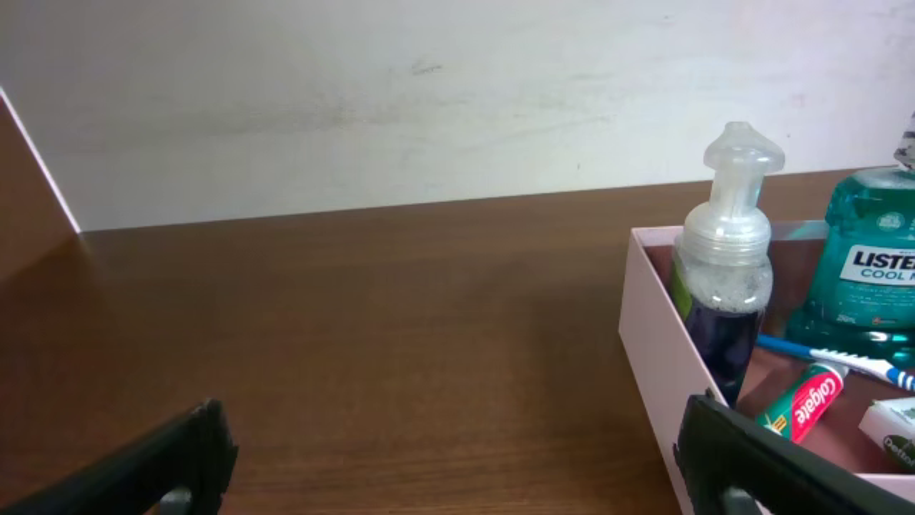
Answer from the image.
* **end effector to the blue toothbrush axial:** 17 centimetres
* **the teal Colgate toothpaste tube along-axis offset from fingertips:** 13 centimetres
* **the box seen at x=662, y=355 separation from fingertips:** 22 centimetres
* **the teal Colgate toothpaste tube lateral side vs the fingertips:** Right
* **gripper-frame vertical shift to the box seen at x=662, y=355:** Down: 10 centimetres
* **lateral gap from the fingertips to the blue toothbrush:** Right: 27 centimetres
